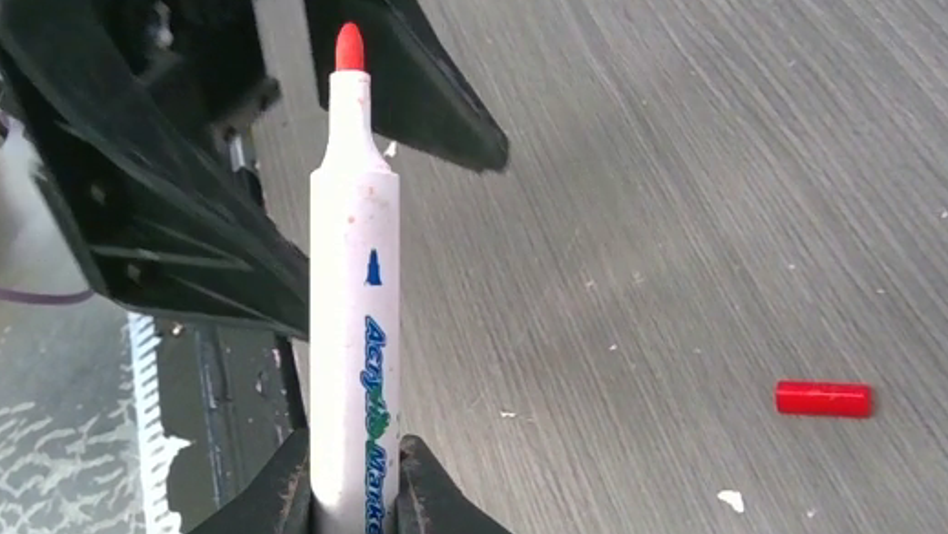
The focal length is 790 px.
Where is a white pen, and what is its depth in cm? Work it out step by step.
Pixel: (353, 185)
Opposite edges: (311, 404), (397, 404)
Apparent size = 397 - 311 = 86 px
Physical size ~ 1.2 cm
Depth = focal length * physical size / apparent size = 790 * 1.2 / 86 = 11.0 cm
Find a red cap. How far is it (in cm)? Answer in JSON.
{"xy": [806, 399], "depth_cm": 29.3}
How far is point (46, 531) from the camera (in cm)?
56.0
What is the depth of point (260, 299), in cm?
22.2
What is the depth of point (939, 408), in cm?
27.2
